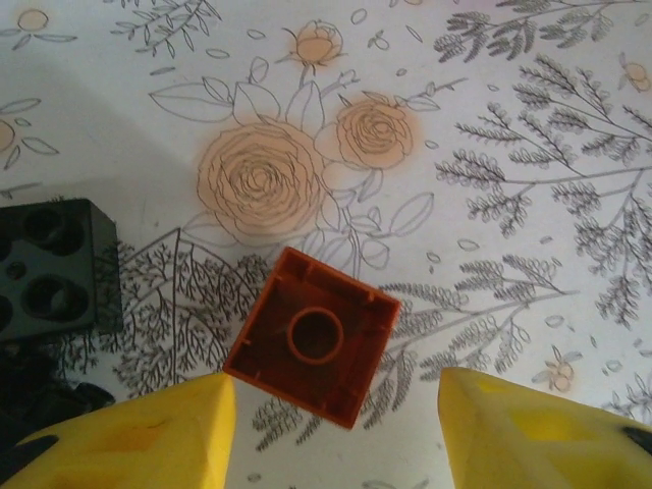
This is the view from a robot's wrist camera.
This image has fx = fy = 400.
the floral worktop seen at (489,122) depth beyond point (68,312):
2.1 inches
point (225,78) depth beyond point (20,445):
2.7 inches
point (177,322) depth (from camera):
4.3 inches
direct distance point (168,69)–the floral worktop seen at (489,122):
4.4 inches
